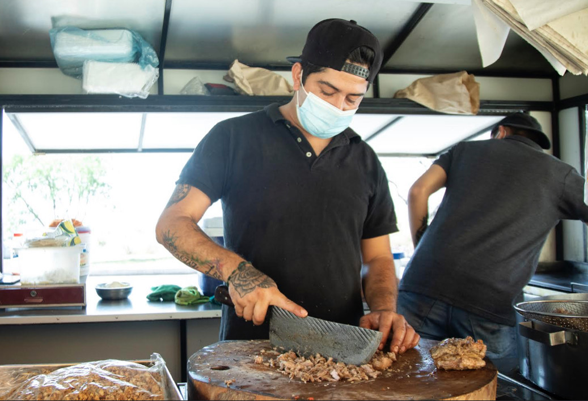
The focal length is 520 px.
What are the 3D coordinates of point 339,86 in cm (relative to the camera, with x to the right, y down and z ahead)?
(16, -40, 182)

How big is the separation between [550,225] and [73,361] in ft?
9.56

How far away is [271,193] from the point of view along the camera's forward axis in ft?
5.84

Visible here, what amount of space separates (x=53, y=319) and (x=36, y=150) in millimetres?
1553

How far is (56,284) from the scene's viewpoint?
10.5 feet

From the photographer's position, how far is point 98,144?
4.04m

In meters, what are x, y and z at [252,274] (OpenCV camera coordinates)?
(-0.12, 0.21, 1.49)

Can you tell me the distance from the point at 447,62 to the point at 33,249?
316cm

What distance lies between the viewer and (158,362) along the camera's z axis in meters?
1.37

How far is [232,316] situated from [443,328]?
1248 millimetres

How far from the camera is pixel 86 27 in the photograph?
10.7ft

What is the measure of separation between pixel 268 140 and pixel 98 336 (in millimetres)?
2180

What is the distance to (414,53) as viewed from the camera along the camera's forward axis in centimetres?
381

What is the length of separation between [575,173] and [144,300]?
2705 millimetres

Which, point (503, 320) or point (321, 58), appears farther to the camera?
point (503, 320)

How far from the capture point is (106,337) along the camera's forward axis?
3354mm

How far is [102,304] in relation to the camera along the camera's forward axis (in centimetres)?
337

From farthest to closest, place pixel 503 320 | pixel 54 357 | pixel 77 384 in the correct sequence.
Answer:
pixel 54 357
pixel 503 320
pixel 77 384

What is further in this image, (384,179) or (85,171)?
(85,171)

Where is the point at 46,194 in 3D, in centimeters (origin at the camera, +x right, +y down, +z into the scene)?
(-202, -5, 428)

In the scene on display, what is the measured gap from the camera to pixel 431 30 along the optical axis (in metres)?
3.50

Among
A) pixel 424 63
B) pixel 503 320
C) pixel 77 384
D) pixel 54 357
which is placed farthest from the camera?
pixel 424 63

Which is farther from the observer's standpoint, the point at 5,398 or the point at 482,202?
the point at 482,202
